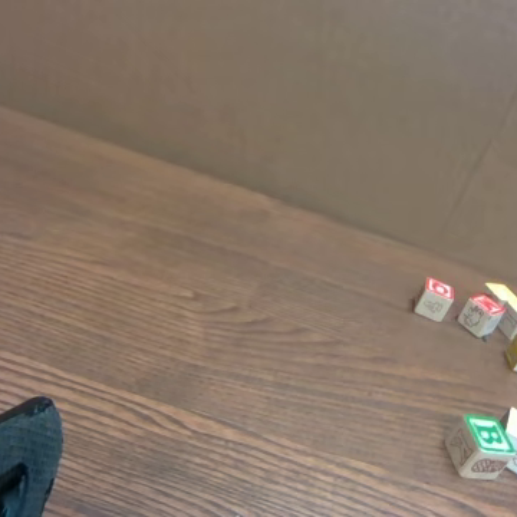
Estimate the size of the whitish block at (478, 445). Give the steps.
Actual size: about 4.6 cm
Opposite edges: (462, 416), (495, 477)
Size in the image = sqrt((495 - 462)^2 + (477 - 416)^2) = 69 px
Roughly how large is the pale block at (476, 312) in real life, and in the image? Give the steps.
Actual size: about 3.7 cm
Opposite edges: (466, 304), (496, 327)
Size in the image = sqrt((496 - 466)^2 + (327 - 304)^2) = 38 px
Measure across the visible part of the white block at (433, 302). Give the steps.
Actual size: about 3.8 cm
Opposite edges: (426, 316), (443, 283)
Size in the image = sqrt((443 - 426)^2 + (316 - 283)^2) = 37 px
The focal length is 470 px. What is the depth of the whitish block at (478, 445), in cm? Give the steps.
Distance from the camera = focal length * actual size / size in the image = 470 * 4.6 / 69 = 31.3 cm
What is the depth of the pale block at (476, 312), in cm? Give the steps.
Distance from the camera = focal length * actual size / size in the image = 470 * 3.7 / 38 = 45.8 cm
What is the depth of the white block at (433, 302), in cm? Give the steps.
Distance from the camera = focal length * actual size / size in the image = 470 * 3.8 / 37 = 48.3 cm
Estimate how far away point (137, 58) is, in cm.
57.2
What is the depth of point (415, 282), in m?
0.545
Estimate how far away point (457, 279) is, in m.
0.592
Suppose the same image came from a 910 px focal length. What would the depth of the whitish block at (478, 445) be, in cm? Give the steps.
Distance from the camera = focal length * actual size / size in the image = 910 * 4.6 / 69 = 60.7 cm
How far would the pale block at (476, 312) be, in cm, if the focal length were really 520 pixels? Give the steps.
Distance from the camera = focal length * actual size / size in the image = 520 * 3.7 / 38 = 50.6 cm
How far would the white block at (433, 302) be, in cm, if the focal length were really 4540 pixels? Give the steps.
Distance from the camera = focal length * actual size / size in the image = 4540 * 3.8 / 37 = 466.3 cm
